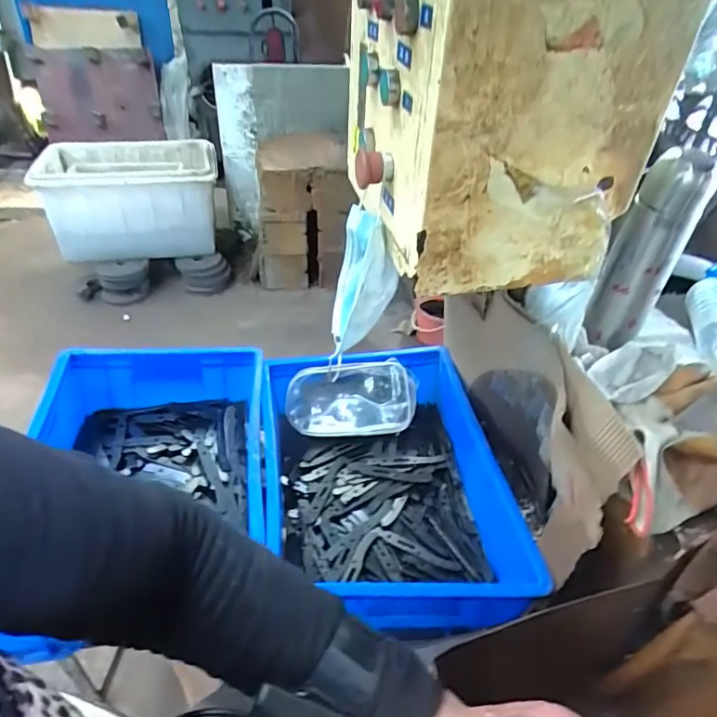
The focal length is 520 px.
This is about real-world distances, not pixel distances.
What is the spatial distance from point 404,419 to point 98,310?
5.805 feet

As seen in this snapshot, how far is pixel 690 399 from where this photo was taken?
0.523m

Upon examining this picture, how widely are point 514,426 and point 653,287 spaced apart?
0.230 meters

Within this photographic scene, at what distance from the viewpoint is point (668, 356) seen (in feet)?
1.820

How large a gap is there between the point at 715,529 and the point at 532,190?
335 millimetres

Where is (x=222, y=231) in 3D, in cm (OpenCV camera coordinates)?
(-59.8, -55.7, 228.8)

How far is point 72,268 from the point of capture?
2.224m

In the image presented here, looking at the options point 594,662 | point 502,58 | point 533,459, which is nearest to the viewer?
point 502,58

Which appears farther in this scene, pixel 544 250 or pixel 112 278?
pixel 112 278

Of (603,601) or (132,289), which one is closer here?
(603,601)

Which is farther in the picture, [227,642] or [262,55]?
[262,55]

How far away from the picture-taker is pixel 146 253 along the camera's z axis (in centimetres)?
210.4

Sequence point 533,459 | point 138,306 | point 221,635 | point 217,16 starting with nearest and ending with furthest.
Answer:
point 221,635, point 533,459, point 138,306, point 217,16

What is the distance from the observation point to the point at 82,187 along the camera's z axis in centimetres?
195.3

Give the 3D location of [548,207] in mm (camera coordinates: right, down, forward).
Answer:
(166, -132, 455)

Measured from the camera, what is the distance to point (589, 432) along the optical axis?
493mm

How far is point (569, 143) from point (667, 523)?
1.098 feet

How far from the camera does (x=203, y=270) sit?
215.1 centimetres

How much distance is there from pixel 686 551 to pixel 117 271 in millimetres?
2184

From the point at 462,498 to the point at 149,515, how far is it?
545mm

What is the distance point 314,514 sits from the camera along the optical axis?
2.333ft

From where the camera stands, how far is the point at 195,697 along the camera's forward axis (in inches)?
38.61

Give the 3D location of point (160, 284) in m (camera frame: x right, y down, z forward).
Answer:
(-0.817, -0.304, 2.144)
